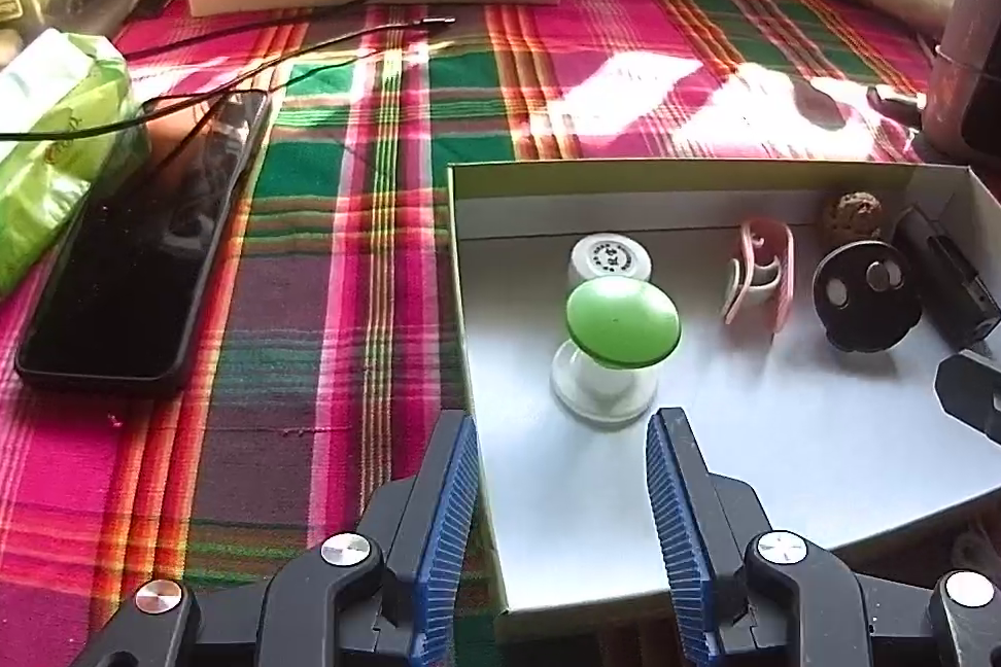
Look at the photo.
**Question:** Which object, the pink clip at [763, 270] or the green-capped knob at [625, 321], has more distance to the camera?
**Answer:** pink clip

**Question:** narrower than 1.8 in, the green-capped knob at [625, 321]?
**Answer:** yes

